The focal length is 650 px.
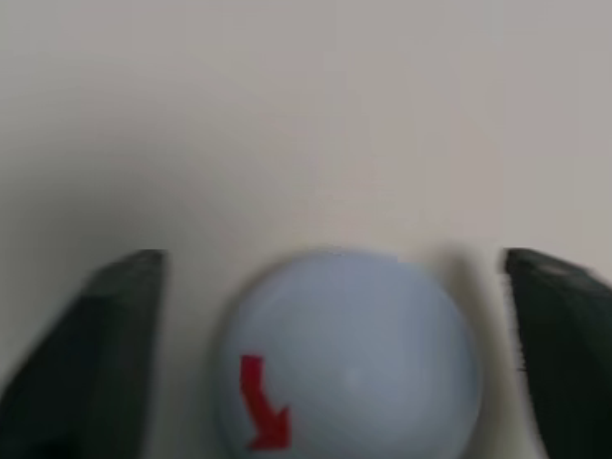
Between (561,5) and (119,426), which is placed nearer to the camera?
(119,426)

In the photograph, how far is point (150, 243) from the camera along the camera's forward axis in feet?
0.51

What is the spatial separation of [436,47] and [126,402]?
122 mm

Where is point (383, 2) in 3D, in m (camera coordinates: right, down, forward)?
(0.021, -0.062, 0.177)

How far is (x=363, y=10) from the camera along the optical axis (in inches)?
6.94

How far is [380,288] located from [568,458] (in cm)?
4.3

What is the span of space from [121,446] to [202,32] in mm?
125

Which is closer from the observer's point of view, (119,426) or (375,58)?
(119,426)

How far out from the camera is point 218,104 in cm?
17.0

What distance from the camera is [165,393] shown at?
0.14 m

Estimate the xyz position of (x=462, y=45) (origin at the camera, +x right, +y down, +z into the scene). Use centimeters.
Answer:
(4.0, -4.8, 16.9)

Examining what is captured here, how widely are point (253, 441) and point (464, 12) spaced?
12.3cm

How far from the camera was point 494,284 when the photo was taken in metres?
0.14

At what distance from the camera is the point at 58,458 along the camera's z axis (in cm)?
7.4

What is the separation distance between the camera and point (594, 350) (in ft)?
0.30

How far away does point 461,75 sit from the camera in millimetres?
166
